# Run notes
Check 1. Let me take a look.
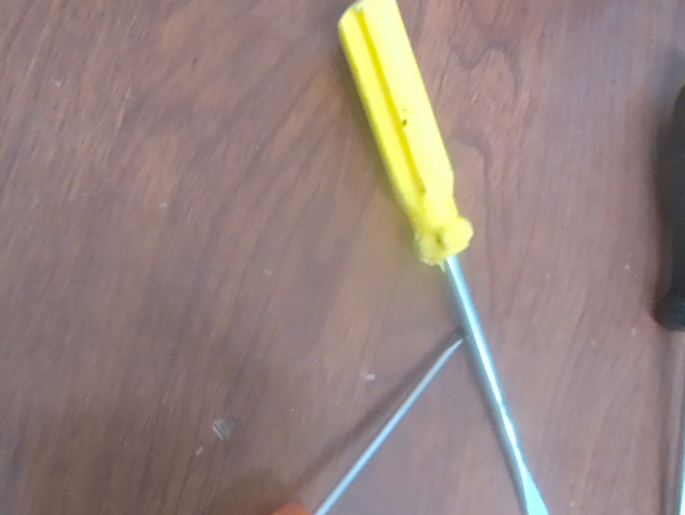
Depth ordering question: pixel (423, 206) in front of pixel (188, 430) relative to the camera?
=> No
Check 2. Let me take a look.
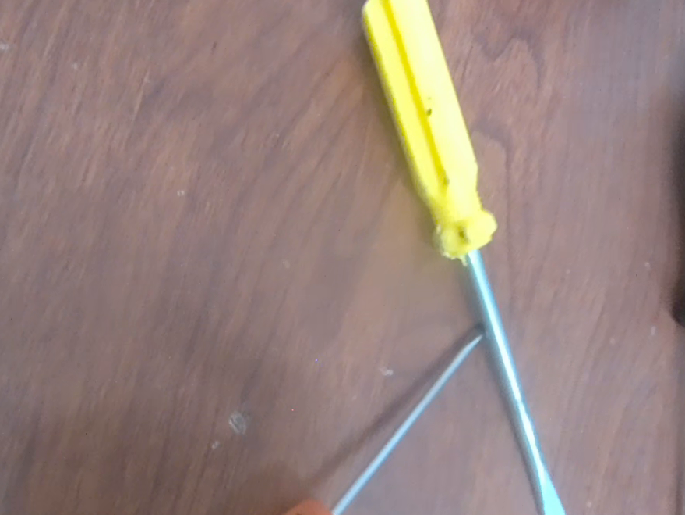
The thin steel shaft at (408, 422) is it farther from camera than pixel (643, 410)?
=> No
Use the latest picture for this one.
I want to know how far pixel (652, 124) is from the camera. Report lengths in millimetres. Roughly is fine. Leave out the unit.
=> 212
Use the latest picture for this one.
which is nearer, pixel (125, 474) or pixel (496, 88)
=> pixel (125, 474)
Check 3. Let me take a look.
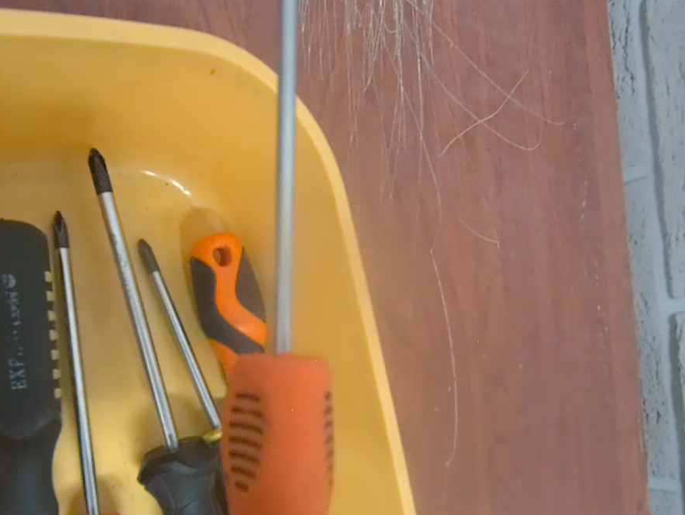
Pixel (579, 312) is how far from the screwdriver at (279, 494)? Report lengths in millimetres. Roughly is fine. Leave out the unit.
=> 389
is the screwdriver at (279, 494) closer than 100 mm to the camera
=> Yes
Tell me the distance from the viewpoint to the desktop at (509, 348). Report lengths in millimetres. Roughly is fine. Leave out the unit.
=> 348
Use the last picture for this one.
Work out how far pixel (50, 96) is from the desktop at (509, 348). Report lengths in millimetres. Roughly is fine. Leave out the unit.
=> 291
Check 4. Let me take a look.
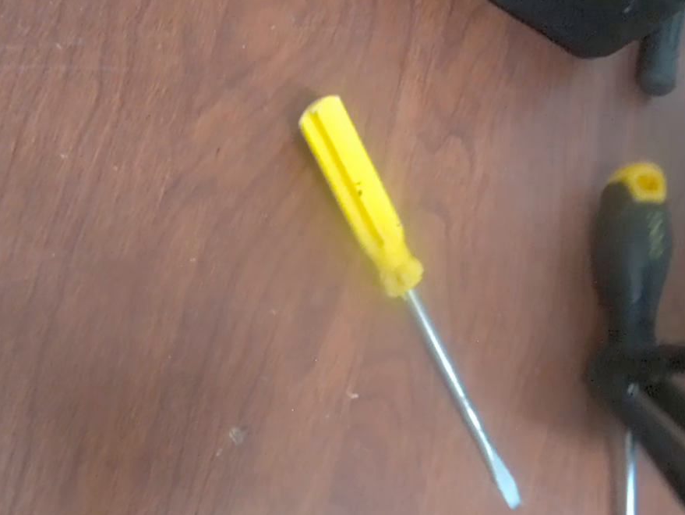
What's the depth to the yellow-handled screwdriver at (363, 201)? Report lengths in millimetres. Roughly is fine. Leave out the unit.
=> 192
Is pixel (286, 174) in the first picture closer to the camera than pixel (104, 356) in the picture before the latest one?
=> Yes
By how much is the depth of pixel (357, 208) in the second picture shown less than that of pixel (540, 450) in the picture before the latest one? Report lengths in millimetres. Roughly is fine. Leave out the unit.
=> 200
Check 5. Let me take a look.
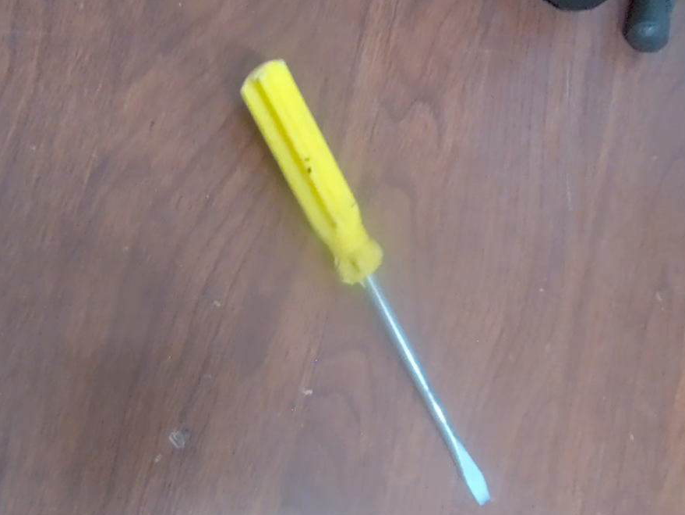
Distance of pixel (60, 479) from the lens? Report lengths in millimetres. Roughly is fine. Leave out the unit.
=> 135
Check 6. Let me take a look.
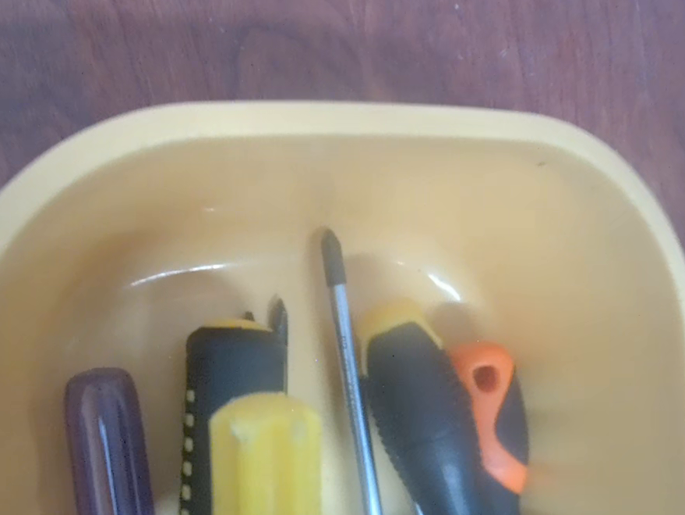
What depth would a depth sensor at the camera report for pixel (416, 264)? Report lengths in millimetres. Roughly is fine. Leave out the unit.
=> 175
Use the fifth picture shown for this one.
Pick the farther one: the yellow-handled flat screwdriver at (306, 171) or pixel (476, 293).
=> pixel (476, 293)
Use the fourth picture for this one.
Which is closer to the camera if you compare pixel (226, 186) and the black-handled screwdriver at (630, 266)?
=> pixel (226, 186)
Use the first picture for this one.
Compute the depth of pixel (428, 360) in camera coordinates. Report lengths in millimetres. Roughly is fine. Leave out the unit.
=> 162
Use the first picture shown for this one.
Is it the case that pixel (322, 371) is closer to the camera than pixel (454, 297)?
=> Yes
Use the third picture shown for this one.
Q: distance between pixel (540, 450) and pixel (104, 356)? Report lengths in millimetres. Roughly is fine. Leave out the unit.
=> 294
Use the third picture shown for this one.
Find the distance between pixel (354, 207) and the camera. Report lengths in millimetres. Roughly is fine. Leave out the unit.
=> 279
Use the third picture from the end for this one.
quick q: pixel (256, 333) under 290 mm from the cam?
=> Yes
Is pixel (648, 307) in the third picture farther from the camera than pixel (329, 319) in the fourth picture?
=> Yes
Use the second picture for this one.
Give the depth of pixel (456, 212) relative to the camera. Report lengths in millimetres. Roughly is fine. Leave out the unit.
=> 153
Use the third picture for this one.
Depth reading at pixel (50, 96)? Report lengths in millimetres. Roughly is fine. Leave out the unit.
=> 152
